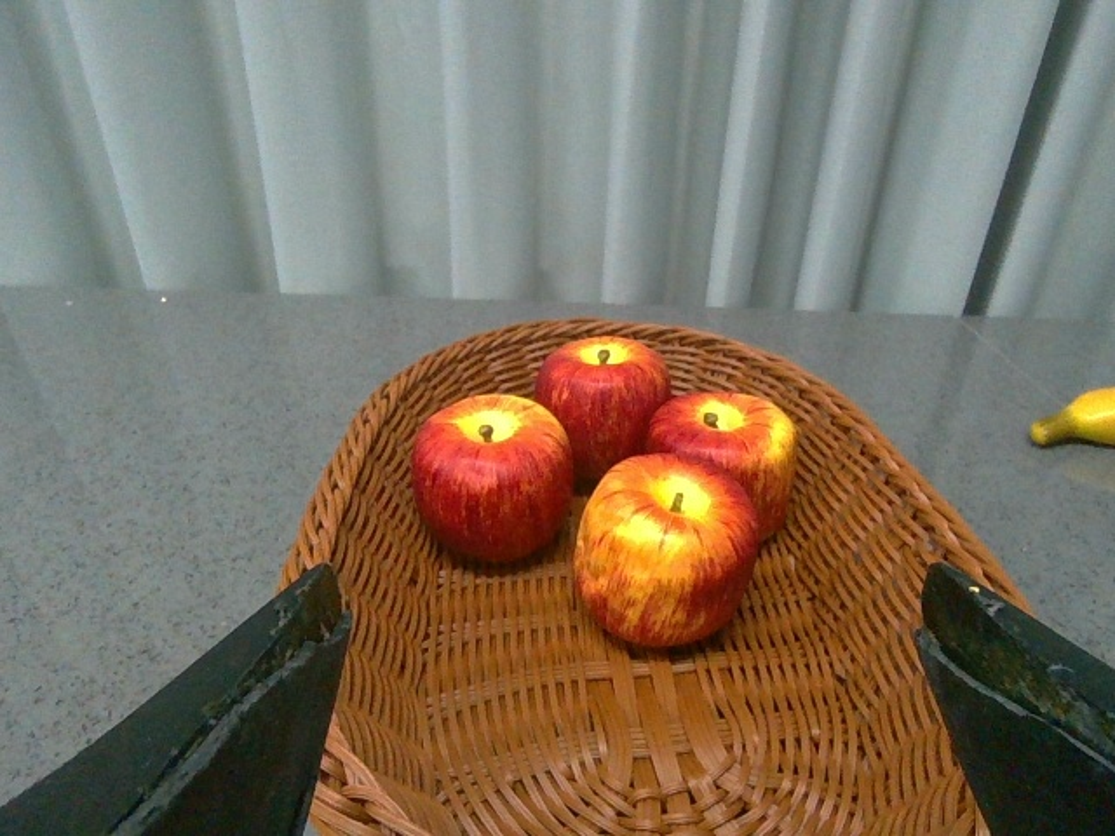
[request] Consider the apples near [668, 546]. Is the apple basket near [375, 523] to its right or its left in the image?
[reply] Left
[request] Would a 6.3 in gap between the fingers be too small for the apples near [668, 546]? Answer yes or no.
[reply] No
